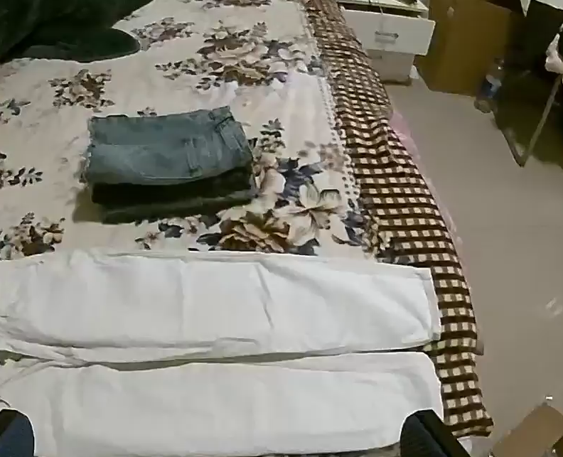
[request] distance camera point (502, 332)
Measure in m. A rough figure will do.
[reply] 1.38 meters
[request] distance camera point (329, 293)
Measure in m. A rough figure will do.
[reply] 0.79 meters
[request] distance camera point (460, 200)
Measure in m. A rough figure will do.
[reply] 1.71 meters
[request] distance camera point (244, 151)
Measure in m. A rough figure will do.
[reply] 0.82 meters
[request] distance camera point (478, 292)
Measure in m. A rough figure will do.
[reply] 1.46 meters
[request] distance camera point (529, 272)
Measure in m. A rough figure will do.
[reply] 1.55 meters
